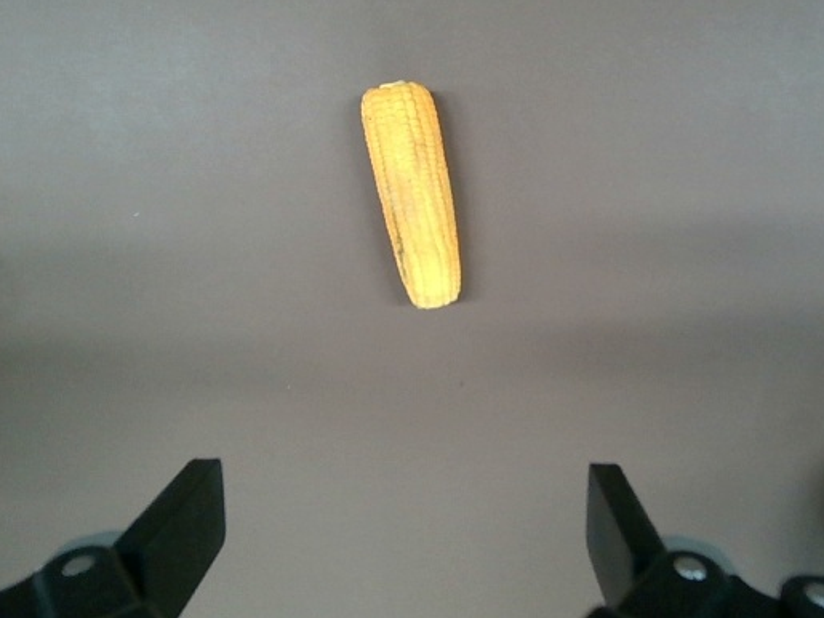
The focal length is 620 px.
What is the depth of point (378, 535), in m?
0.507
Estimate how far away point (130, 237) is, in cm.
46.5
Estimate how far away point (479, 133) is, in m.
0.442
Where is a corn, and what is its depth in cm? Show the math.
Position in the image: (400, 114)
Endpoints: (391, 84), (441, 306)
Size in the image = sqrt((441 - 391)^2 + (306 - 84)^2) = 228 px
Physical size: about 15.3 cm
Distance from the camera = focal length * physical size / size in the image = 620 * 15.3 / 228 = 41.6 cm
